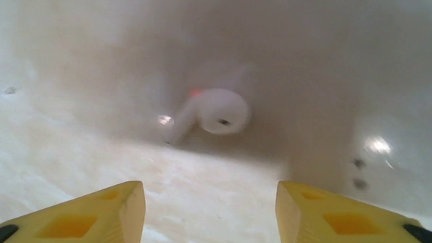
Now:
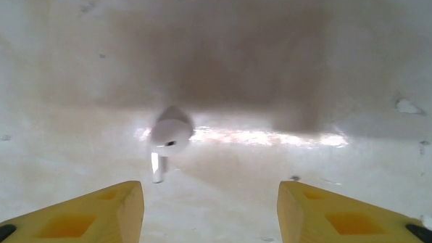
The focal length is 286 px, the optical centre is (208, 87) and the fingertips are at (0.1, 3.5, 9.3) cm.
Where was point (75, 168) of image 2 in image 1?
[85, 130]
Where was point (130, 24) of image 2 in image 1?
out of view
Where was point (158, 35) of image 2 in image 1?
out of view
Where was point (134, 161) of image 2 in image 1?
[152, 125]
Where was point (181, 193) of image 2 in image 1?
[207, 170]
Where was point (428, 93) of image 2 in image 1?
out of view
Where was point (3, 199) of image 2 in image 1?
[8, 162]
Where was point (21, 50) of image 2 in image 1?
out of view
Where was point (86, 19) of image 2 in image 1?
out of view
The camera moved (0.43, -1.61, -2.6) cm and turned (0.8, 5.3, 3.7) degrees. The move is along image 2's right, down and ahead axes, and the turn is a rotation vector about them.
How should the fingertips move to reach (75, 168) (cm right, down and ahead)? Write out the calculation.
In image 1: (85, 130)
Lens distortion: small
With the camera's turn undone = (85, 130) rotated by (-0.8, -5.3, -3.7) degrees = (55, 145)
Parallax in y = 145 - 168 = -23 px
Pixels from centre = 145 - 87 = 58 px
Depth = (focal length * move down - pixels from centre * move ahead) / parallax = (286 * (-1.61) - 58 * (-2.6)) / (-23) = (-460.46 - (-150.8)) / (-23) = -309.66 / (-23) = 13.5 cm
Right of the camera = (x - centre x) * depth / focal length = (75 - 208) * 13.5 / 286 = -6.3 cm
Down from the camera = (y - centre y) * depth / focal length = (168 - 87) * 13.5 / 286 = 3.8 cm
From the fingertips = (right, down, depth) - fingertips = (-6.3, 3.8, 13.5) - (0.1, 3.5, 9.3) = (-6.4, 0.3, 4.2) cm
Between the fingers? no
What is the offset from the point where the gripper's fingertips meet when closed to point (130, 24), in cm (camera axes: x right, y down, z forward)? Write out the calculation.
In image 1: out of view, so can't triangulate
Depth by eye ≈ 11.1 cm
Right of the camera = (x - centre x) * depth / focal length = (130 - 208) * 11.1 / 286 = -3.0 cm
Down from the camera = (y - centre y) * depth / focal length = (24 - 87) * 11.1 / 286 = -2.4 cm
From the fingertips = (right, down, depth) - fingertips = (-3.0, -2.4, 11.1) - (0.1, 3.5, 9.3) = (-3.1, -5.9, 1.8) cm
Between the fingers? no
